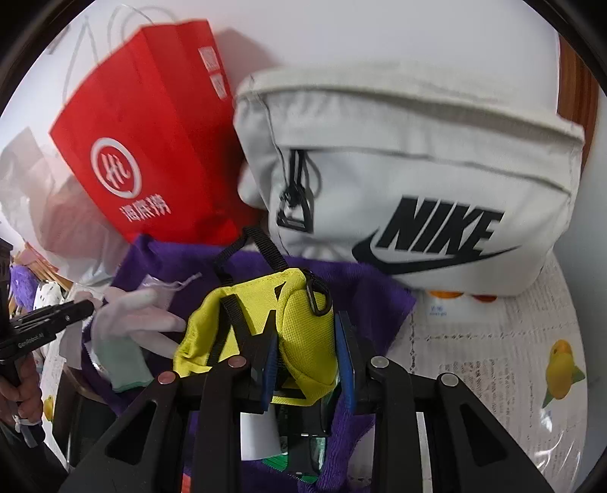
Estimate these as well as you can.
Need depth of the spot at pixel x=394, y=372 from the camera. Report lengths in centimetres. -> About 7.1 cm.
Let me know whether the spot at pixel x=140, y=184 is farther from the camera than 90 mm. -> Yes
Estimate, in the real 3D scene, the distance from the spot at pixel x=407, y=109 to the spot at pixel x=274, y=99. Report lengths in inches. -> My estimate is 3.6 in.
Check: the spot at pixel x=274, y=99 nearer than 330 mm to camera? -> Yes
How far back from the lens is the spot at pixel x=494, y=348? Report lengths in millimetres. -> It's roughly 149 mm from the lens.
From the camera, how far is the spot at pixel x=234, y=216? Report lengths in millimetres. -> Around 249 mm.
